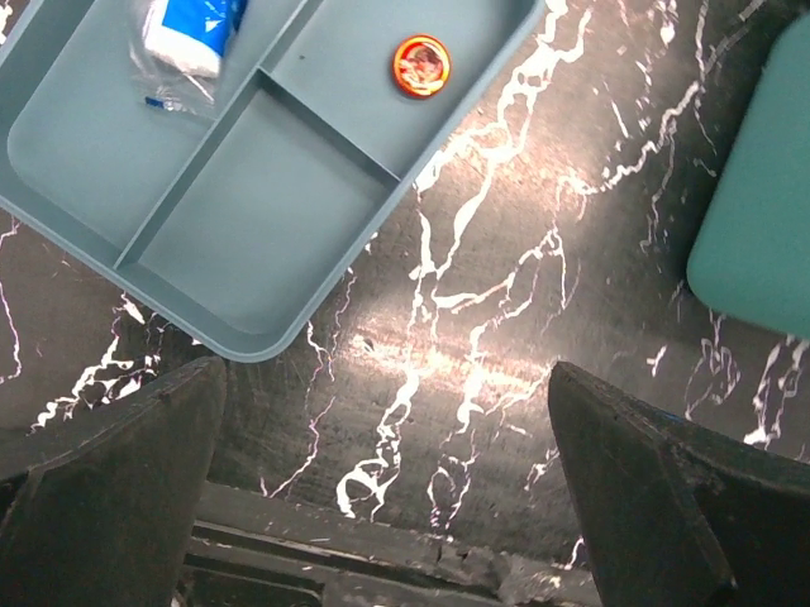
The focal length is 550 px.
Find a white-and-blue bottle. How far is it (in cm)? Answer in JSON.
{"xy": [193, 28], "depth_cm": 20.7}
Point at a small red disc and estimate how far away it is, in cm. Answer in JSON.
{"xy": [422, 65], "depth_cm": 24.0}
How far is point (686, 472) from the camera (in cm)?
8.1
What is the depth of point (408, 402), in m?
0.28
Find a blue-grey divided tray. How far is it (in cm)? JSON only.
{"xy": [247, 228], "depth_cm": 25.5}
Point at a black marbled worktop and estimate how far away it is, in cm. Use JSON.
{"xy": [523, 253], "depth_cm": 27.3}
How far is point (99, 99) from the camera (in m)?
0.24
